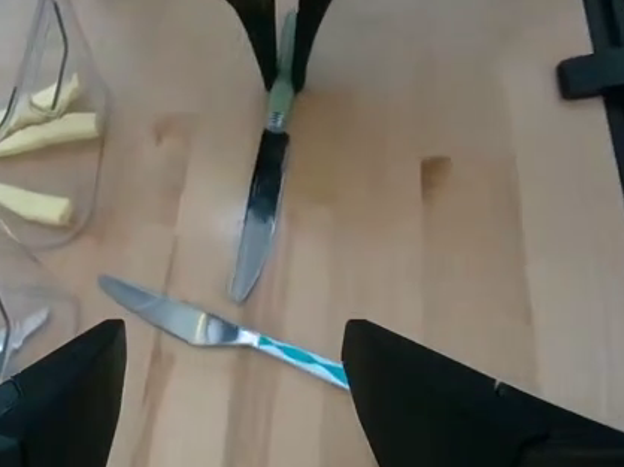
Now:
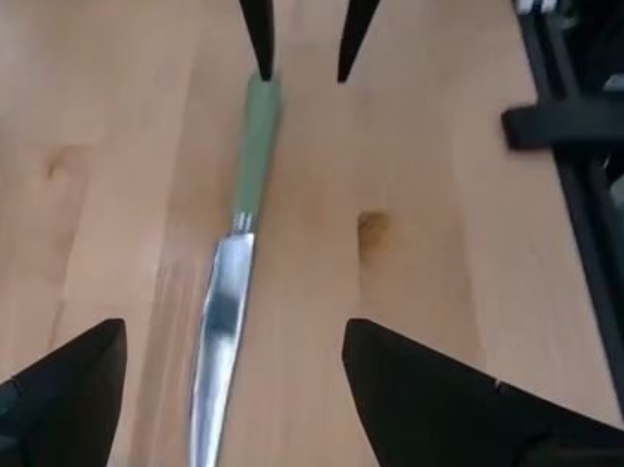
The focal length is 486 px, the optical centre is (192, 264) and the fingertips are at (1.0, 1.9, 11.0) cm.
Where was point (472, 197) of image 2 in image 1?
[524, 142]
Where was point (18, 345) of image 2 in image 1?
[141, 274]
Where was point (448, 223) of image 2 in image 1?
[500, 166]
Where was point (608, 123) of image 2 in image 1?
out of view
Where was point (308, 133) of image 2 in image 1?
[374, 93]
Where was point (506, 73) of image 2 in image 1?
[564, 28]
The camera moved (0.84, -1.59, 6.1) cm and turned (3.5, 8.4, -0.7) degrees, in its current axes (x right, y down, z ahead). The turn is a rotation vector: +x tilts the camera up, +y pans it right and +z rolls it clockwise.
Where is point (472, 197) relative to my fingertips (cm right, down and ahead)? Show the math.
Match in image 1: (524, 142)
Lens distortion: small
Without the rotation = (524, 142) rotated by (-3.5, -8.4, 0.7) degrees = (426, 185)
Shift in x = 426 - 472 = -46 px
Pixels from centre = 426 - 192 = 234 px
Depth = (focal length * move right - pixels from centre * move ahead) / shift = (486 * 0.84 - 234 * 6.1) / (-46) = (408.24 - 1427.4) / (-46) = -1019.16 / (-46) = 22.2 cm
Right of the camera: about 13.0 cm
Down from the camera: about -3.1 cm
Offset = (right, down, depth) - fingertips = (13.0, -3.1, 22.2) - (1.0, 1.9, 11.0) = (12.0, -5.0, 11.2) cm
If I closed now, would that point be between the fingertips? no
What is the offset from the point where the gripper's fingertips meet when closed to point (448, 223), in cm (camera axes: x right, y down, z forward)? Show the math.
Match in image 1: (500, 166)
Lens distortion: small
Without the rotation = (500, 166) rotated by (-3.5, -8.4, 0.7) degrees = (407, 206)
Shift in x = 407 - 448 = -41 px
Pixels from centre = 407 - 192 = 215 px
Depth = (focal length * move right - pixels from centre * move ahead) / shift = (486 * 0.84 - 215 * 6.1) / (-41) = (408.24 - 1311.5) / (-41) = -903.26 / (-41) = 22.0 cm
Right of the camera = (x - centre x) * depth / focal length = (448 - 192) * 22.0 / 486 = 11.6 cm
Down from the camera = (y - centre y) * depth / focal length = (223 - 264) * 22.0 / 486 = -1.9 cm
Offset = (right, down, depth) - fingertips = (11.6, -1.9, 22.0) - (1.0, 1.9, 11.0) = (10.6, -3.8, 11.0) cm
If I closed now, would that point be between the fingertips? no
